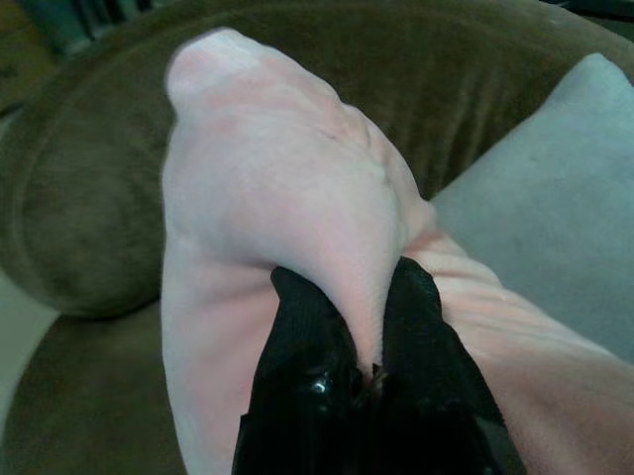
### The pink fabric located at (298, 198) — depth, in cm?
7.9 centimetres

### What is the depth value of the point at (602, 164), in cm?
29.2 centimetres

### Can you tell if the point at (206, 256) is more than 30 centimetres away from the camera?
no

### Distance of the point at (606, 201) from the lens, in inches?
11.0 inches

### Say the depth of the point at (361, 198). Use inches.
3.0 inches

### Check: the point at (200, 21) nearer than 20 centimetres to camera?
no

